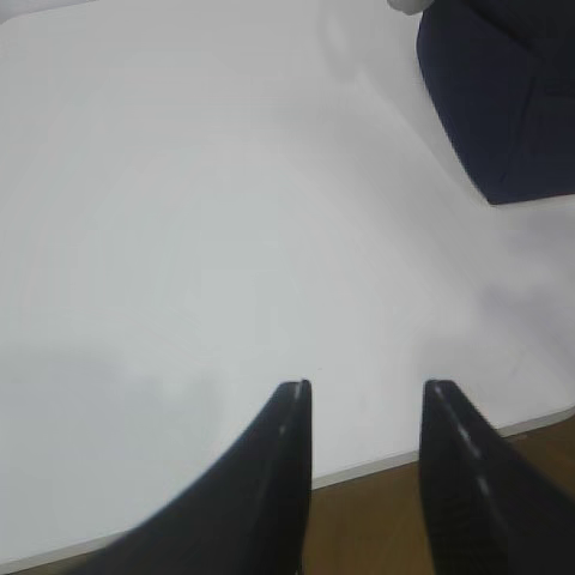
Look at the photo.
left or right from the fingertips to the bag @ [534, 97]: Right.
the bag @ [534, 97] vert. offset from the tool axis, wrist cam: 3.8 cm up.
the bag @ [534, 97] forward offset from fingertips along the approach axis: 28.9 cm.
